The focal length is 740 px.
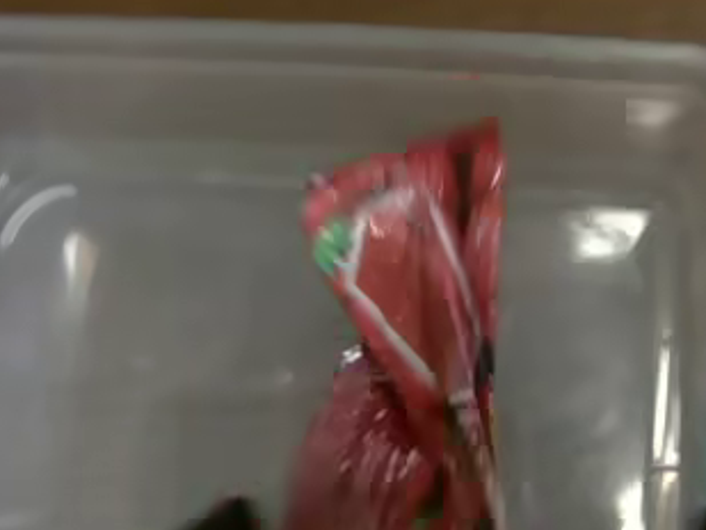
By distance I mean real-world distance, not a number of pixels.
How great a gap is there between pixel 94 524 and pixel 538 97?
0.232 metres

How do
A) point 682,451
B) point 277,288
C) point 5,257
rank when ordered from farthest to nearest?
point 5,257, point 277,288, point 682,451

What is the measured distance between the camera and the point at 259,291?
31.7 centimetres

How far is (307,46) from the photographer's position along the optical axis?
0.750ft

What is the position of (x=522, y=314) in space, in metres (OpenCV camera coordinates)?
(0.066, 0.019, 0.284)

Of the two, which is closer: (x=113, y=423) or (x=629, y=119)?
(x=629, y=119)

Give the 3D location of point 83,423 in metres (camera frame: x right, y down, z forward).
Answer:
(-0.106, 0.064, 0.320)

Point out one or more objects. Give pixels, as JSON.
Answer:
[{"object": "clear tub", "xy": [21, 318]}, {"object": "red snack wrapper", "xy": [412, 364]}]

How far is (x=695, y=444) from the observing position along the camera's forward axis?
0.810 feet

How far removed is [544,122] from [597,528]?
0.474 feet

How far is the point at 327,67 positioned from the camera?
23.3 centimetres

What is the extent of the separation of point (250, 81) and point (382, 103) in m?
0.043

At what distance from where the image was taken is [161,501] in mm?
302

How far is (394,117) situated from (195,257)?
11.4cm

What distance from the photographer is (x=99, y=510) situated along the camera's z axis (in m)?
0.307

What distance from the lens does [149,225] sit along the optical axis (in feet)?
1.104

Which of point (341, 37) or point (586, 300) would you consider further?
point (586, 300)

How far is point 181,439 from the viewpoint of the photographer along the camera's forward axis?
30.7 centimetres
